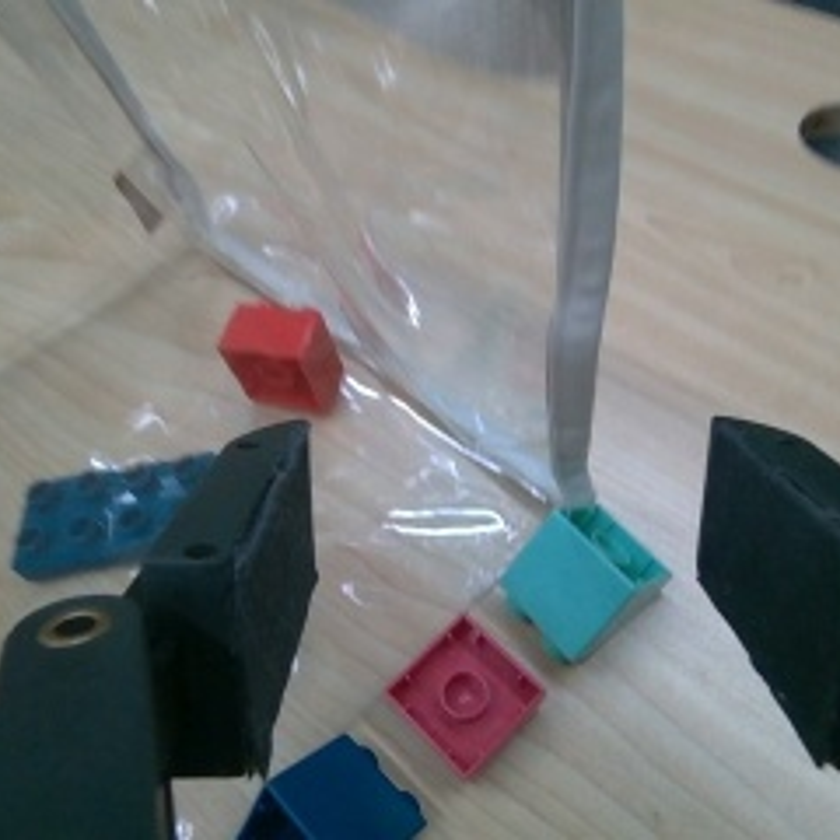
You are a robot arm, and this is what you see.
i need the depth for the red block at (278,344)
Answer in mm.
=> 245 mm
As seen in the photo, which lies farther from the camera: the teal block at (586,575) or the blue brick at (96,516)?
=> the blue brick
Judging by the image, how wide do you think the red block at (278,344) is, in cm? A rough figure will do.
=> 4 cm
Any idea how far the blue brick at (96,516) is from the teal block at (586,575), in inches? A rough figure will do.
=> 6 in
